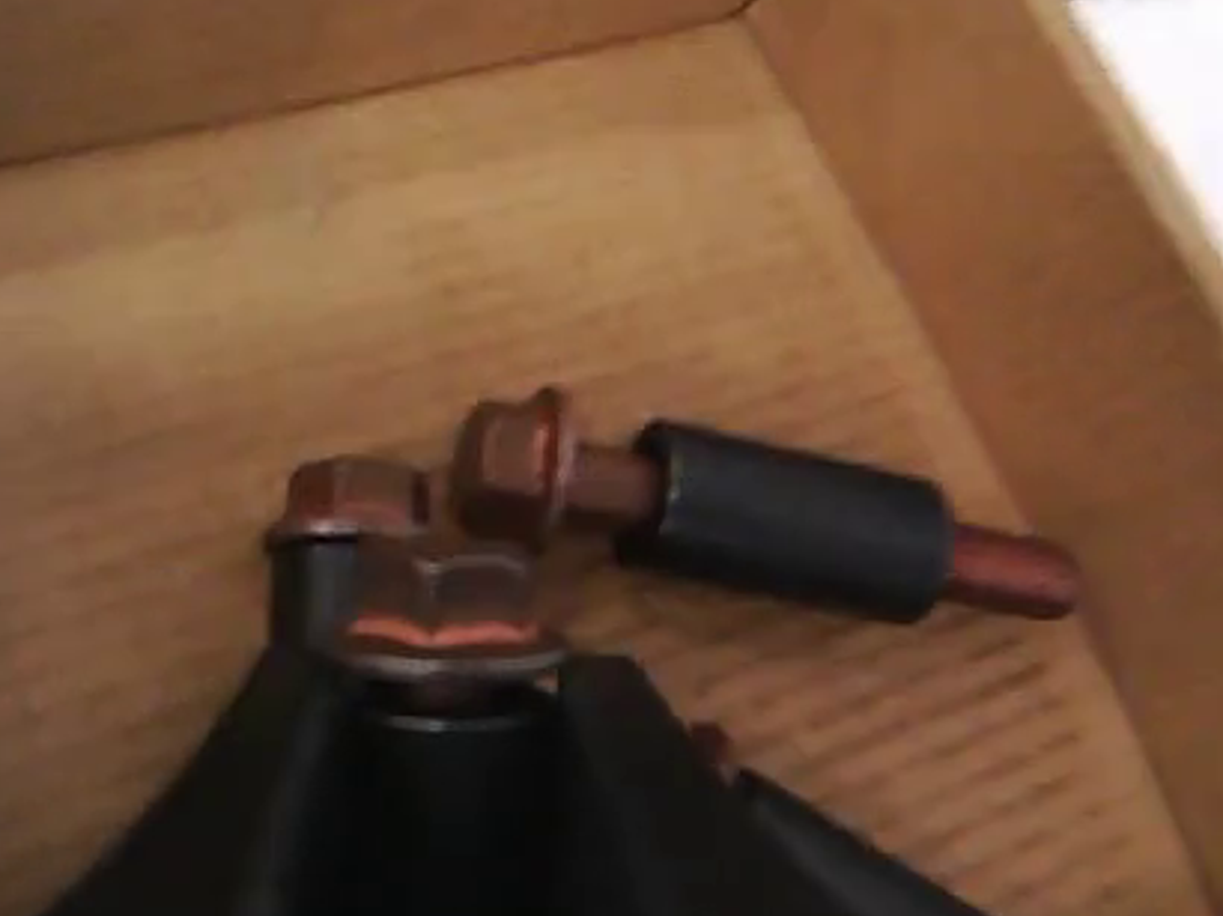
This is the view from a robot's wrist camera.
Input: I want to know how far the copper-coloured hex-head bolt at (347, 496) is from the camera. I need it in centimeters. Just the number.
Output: 15
